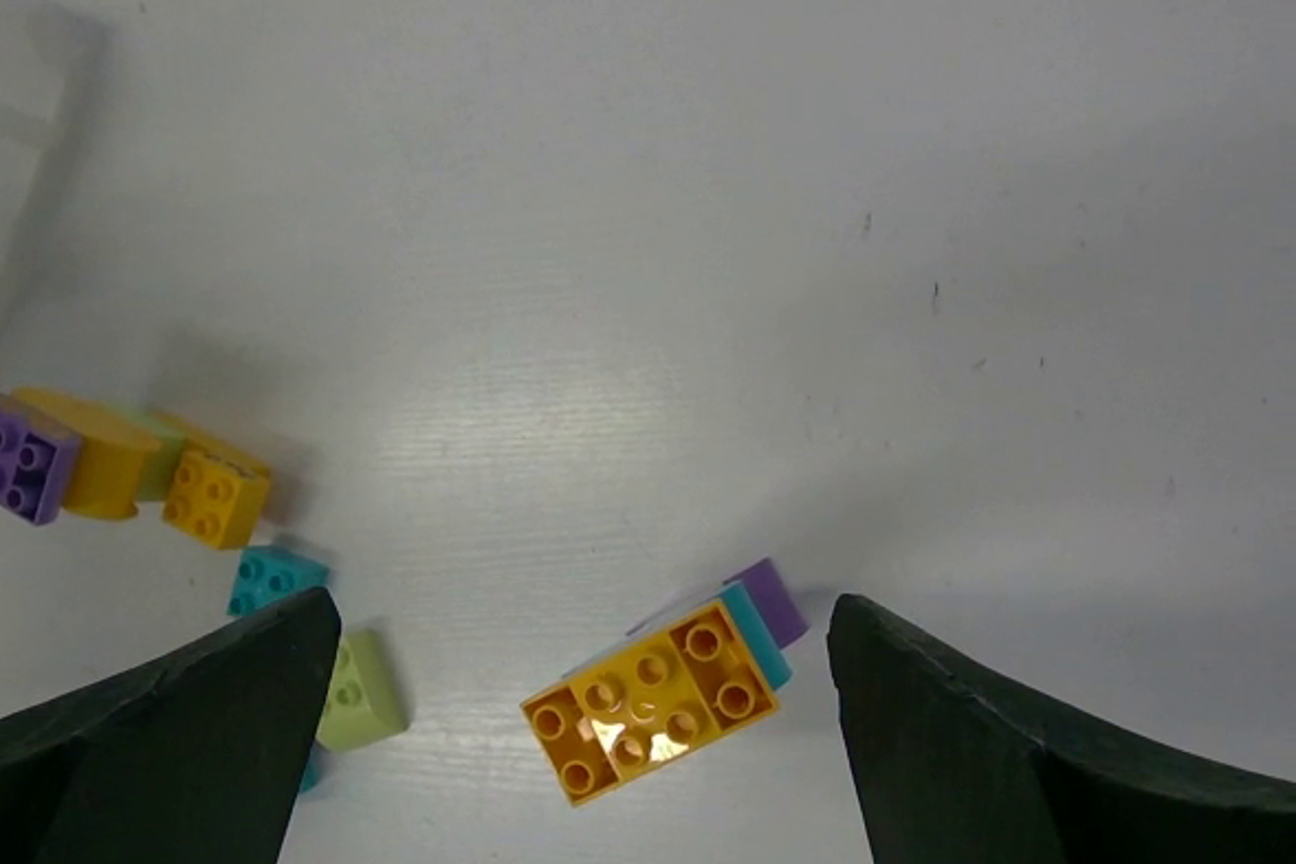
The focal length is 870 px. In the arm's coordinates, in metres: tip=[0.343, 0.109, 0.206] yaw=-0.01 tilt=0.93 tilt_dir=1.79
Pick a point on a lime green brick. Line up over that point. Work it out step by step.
Lime green brick: at (364, 713)
Where the gripper would land: (747, 561)
Offset right in the image ≈ -0.155 m
Offset up in the image ≈ -0.064 m
Image right, in the arm's axes = (cos(yaw), sin(yaw)) = (cos(-0.01), sin(-0.01)) = (1.000, -0.010)
Image up, in the arm's axes = (-sin(yaw), cos(yaw)) = (0.010, 1.000)
Move = offset right × image right + offset up × image up = -0.155 × (1.000, -0.010) + (-0.064) × (0.010, 1.000) = (-0.156, -0.062) m
Goal = tip + move = (0.343, 0.109) + (-0.156, -0.062) = (0.187, 0.047) m
Length of the move = √((-0.156)² + (-0.062)²) = 0.168 m
Lined up to begin with (within 0.02 m)? 0.168 ≥ 0.02, so no
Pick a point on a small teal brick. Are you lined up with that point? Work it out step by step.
Small teal brick: at (271, 574)
Where the gripper would land: (747, 561)
Offset right in the image ≈ -0.196 m
Offset up in the image ≈ -0.007 m
Image right, in the arm's axes = (cos(yaw), sin(yaw)) = (cos(-0.01), sin(-0.01)) = (1.000, -0.010)
Image up, in the arm's axes = (-sin(yaw), cos(yaw)) = (0.010, 1.000)
Move = offset right × image right + offset up × image up = -0.196 × (1.000, -0.010) + (-0.007) × (0.010, 1.000) = (-0.196, -0.005) m
Goal = tip + move = (0.343, 0.109) + (-0.196, -0.005) = (0.147, 0.104) m
Length of the move = √((-0.196)² + (-0.005)²) = 0.196 m
Lined up (within 0.02 m)? 0.196 ≥ 0.02, so no
